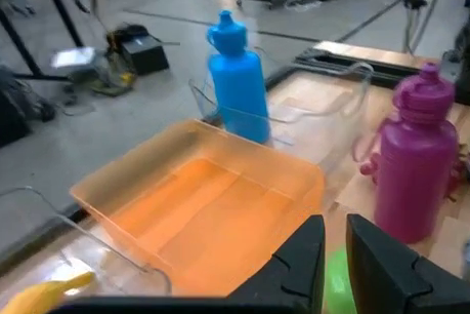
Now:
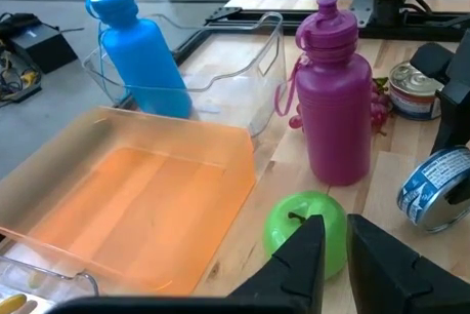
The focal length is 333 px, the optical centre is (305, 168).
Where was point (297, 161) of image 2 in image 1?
[360, 207]
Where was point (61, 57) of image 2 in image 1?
[156, 65]
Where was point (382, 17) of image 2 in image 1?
[466, 84]
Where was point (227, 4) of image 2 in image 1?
[317, 46]
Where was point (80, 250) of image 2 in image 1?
[148, 243]
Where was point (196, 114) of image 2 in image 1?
[271, 142]
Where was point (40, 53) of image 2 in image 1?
[141, 59]
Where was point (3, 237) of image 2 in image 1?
[88, 215]
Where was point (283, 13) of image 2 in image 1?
[371, 64]
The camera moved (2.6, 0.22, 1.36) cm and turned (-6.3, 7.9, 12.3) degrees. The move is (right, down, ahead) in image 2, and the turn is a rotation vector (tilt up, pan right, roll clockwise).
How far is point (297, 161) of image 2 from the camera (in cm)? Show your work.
Match in image 1: (360, 207)
Lens distortion: small
Without the rotation = (360, 207) rotated by (6.3, -7.9, -12.3) degrees = (317, 163)
Parallax in x = 317 - 297 = 20 px
Pixels from centre = 317 - 305 = 12 px
Depth = (focal length * move right - pixels from centre * move ahead) / parallax = (333 * 2.6 - 12 * 1.36) / 20 = (865.8 - 16.32) / 20 = 849.48 / 20 = 42.5 cm
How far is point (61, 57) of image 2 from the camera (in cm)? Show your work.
Match in image 1: (156, 65)
Lens distortion: small
Without the rotation = (156, 65) rotated by (6.3, -7.9, -12.3) degrees = (64, 57)
Parallax in x = 64 - 61 = 3 px, too small to triangulate
Depth by eye ~ 259.1 cm
